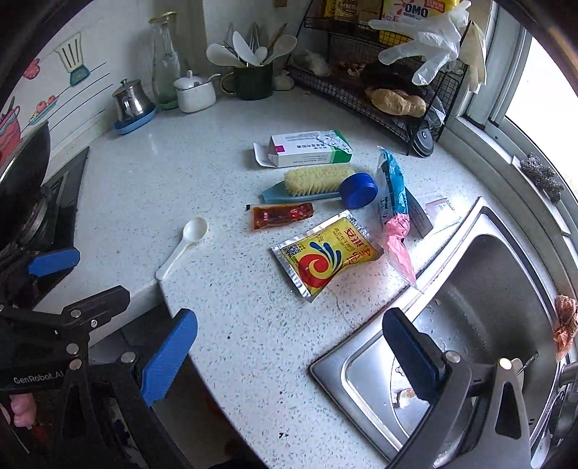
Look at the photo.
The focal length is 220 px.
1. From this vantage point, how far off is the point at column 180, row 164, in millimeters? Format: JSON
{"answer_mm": 277}
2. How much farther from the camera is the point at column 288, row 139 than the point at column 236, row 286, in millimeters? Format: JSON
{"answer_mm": 78}
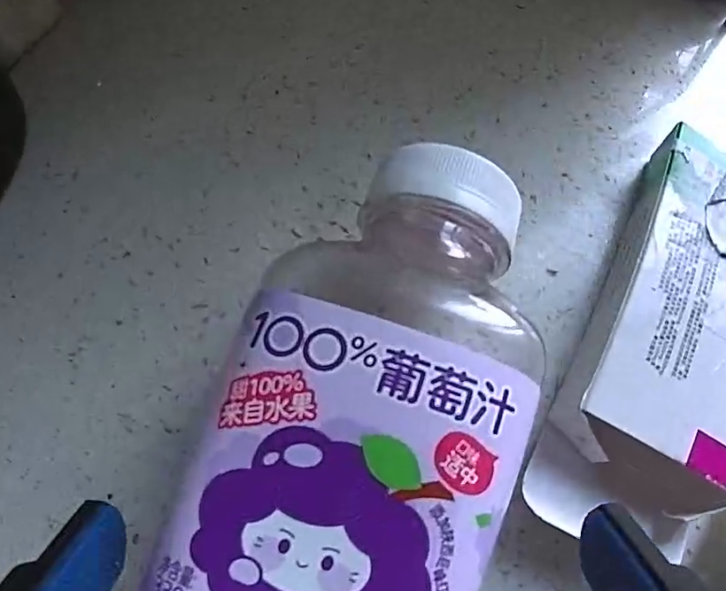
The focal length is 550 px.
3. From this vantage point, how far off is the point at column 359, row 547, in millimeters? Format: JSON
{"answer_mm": 84}
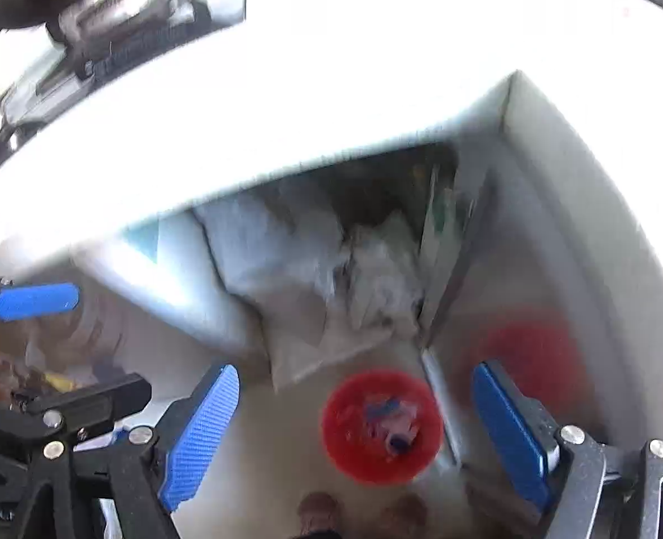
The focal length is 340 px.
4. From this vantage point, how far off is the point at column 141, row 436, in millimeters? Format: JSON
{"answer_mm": 66}
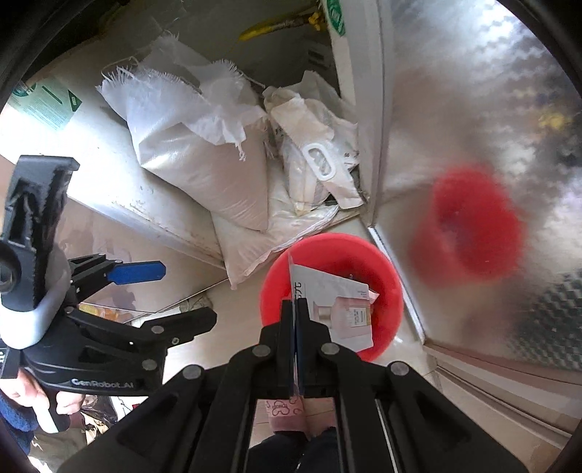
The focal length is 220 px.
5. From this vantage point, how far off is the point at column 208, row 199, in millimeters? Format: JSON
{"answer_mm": 371}
